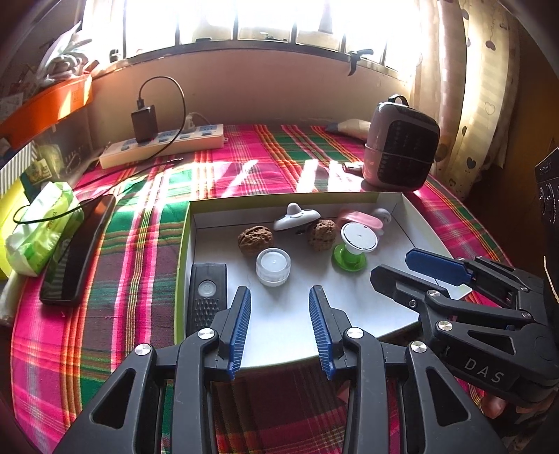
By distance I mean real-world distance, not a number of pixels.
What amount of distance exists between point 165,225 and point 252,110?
0.398 meters

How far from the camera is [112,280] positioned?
156mm

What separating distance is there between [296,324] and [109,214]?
0.824 ft

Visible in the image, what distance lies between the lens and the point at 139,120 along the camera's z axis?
28.4 centimetres

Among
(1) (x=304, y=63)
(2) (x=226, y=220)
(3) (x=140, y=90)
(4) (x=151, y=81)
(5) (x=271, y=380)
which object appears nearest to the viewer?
(5) (x=271, y=380)

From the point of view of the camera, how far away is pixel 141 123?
290 mm

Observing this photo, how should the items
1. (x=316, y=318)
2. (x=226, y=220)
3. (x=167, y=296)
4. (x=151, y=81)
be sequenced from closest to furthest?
(x=316, y=318)
(x=167, y=296)
(x=226, y=220)
(x=151, y=81)

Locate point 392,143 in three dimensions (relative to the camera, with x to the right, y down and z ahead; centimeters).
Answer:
(15.2, -12.7, 24.2)

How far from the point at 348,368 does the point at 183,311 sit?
0.105m

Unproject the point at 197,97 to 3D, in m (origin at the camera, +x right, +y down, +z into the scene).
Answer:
(-0.193, -0.331, 0.406)

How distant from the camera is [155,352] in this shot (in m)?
0.065

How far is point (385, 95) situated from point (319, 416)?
28.69 inches

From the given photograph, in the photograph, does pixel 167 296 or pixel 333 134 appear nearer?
pixel 167 296

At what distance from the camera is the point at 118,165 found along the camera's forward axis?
304mm

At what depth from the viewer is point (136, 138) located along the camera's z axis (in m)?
0.306

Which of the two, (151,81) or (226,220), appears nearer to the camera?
(226,220)

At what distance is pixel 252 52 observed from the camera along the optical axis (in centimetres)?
36.0

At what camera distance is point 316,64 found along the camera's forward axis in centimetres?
40.4

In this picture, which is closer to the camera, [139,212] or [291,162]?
[139,212]

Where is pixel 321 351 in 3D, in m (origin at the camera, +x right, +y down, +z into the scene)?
(0.018, 0.047, 0.080)

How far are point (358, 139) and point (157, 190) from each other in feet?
1.447

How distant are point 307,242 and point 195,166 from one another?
0.216 meters

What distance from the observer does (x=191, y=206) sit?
18.7 centimetres
